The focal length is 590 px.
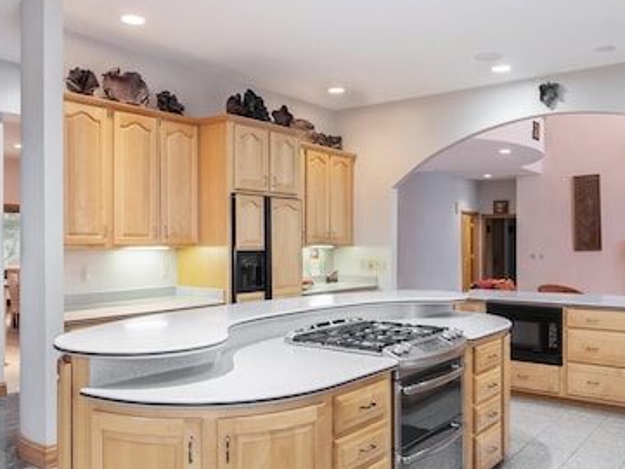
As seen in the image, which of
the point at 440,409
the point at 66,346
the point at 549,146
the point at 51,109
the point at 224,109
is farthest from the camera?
the point at 549,146

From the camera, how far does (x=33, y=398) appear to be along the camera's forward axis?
12.2 feet

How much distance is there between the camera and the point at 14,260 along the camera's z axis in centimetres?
1145

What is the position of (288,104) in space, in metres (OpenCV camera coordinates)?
(-0.27, -1.45, 6.61)

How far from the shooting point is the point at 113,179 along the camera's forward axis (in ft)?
14.9

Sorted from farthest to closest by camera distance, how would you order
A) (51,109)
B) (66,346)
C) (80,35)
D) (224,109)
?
(224,109), (80,35), (51,109), (66,346)

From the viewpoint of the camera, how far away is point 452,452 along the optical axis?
9.70 feet

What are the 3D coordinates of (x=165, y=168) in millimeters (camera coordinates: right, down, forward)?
(-1222, -546, 4922)

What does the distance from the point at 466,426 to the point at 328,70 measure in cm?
353

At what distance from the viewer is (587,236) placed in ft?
32.7

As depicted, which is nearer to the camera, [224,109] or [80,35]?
[80,35]

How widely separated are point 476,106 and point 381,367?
433 cm

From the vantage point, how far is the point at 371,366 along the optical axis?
240cm

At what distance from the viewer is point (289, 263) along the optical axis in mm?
5729

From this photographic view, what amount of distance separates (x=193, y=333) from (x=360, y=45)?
315cm

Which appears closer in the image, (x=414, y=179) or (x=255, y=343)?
(x=255, y=343)

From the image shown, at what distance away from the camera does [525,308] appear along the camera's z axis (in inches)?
198

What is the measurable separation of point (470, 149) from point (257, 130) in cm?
396

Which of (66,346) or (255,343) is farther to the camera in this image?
(255,343)

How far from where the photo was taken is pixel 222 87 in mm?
5825

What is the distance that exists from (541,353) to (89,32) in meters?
4.46

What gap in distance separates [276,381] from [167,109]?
3477mm

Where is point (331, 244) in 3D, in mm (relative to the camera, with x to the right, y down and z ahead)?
(214, 117, 6687)
